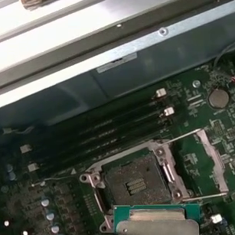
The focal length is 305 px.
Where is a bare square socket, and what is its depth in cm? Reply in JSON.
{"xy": [136, 185], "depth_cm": 31.1}
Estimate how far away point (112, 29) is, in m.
0.17
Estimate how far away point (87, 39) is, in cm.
17.3
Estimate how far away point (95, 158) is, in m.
0.32
